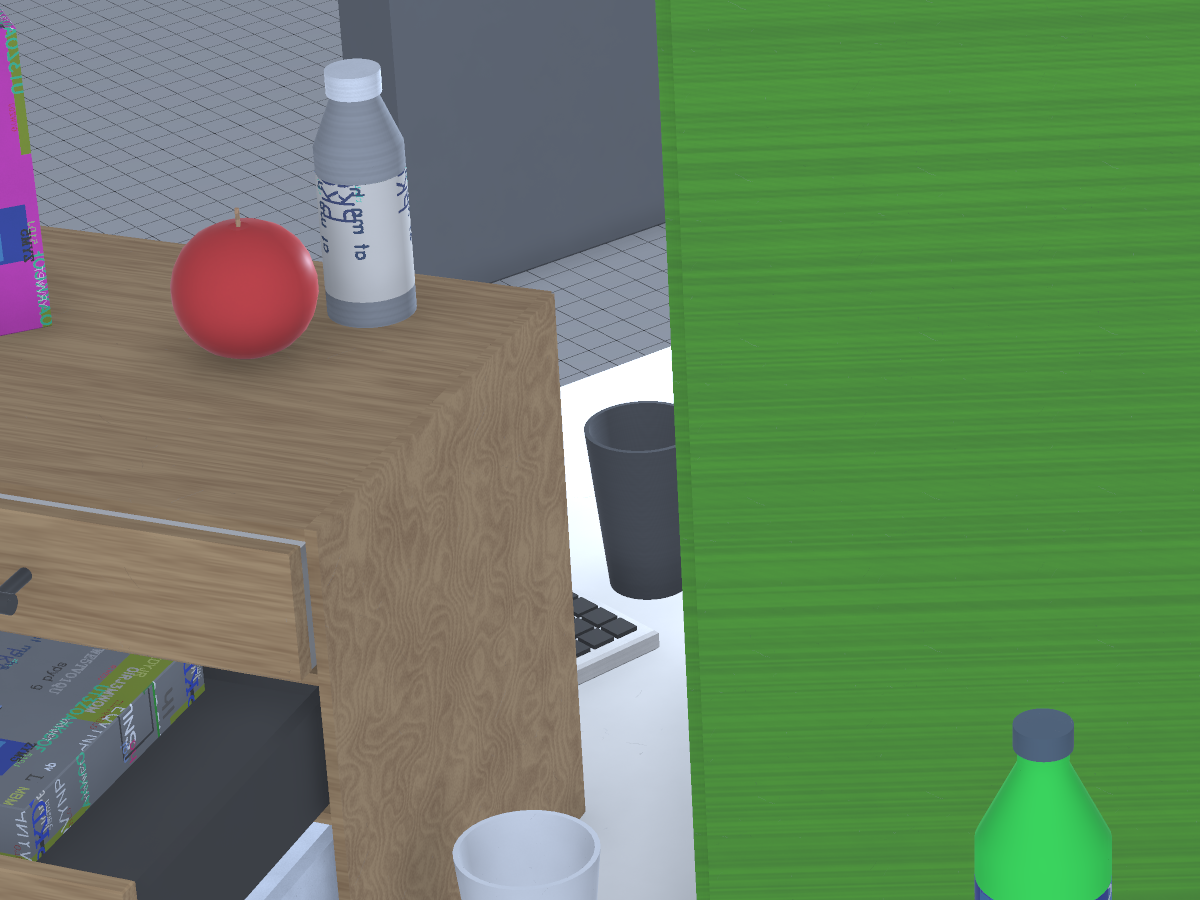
distance from camera to the box at (75,729), in centimeters? No need to be exact. Write numbers in words.
Two hundred centimetres.
is the bottle at (363,201) further away than 290 centimetres from cam
(Y/N)
N.
Estimate how far from the lens the cup at (637,496) is. In centimeters, please. No need to be exact. Write numbers in words.
Two hundred forty-eight centimetres.
From the camera, how far is point (680,695), in centimeters? No need to be exact. Write numbers in words.
Two hundred forty-one centimetres.
Distance of point (729,780) from the lens, in centimeters? No need to be exact. Write numbers in words.
Two hundred eight centimetres.
